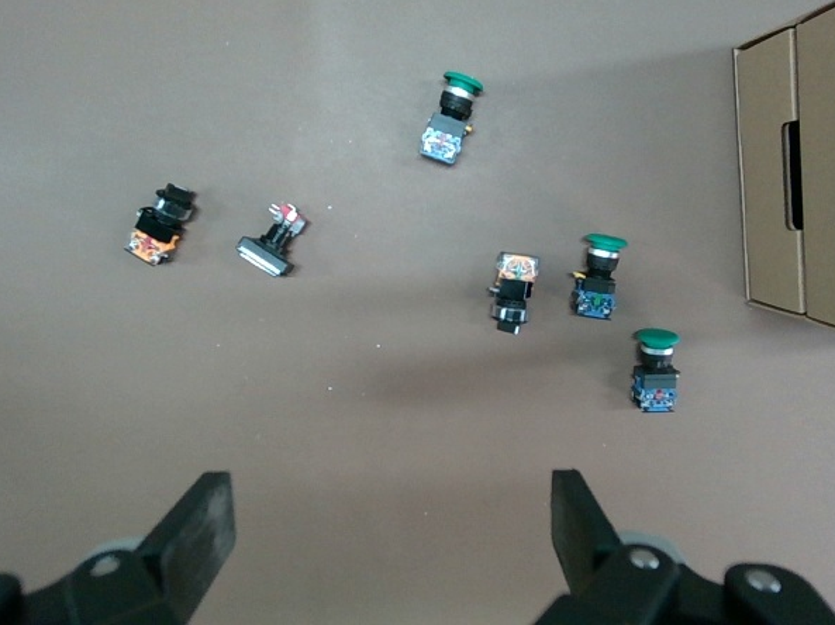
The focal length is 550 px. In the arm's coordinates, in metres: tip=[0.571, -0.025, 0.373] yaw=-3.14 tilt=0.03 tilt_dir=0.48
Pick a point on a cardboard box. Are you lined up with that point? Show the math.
Cardboard box: pixel (810, 159)
Spot straight below the gripper: (421, 299)
Offset right in the image ~ 0.306 m
Offset up in the image ~ 0.125 m
Image right, in the arm's axes = (cos(yaw), sin(yaw)) = (cos(-3.14), sin(-3.14)) = (-1.000, -0.002)
Image up, in the arm's axes = (-sin(yaw), cos(yaw)) = (0.002, -1.000)
Move = offset right * image right + offset up * image up = 0.306 * (-1.000, -0.002) + 0.125 * (0.002, -1.000) = (-0.306, -0.126) m
Goal = tip + move = (0.571, -0.025) + (-0.306, -0.126) = (0.265, -0.151) m
Distance to move = sqrt((-0.306)**2 + (-0.126)**2) = 0.331 m
Lined up (within 0.02 m)? 0.331 >= 0.02, so no
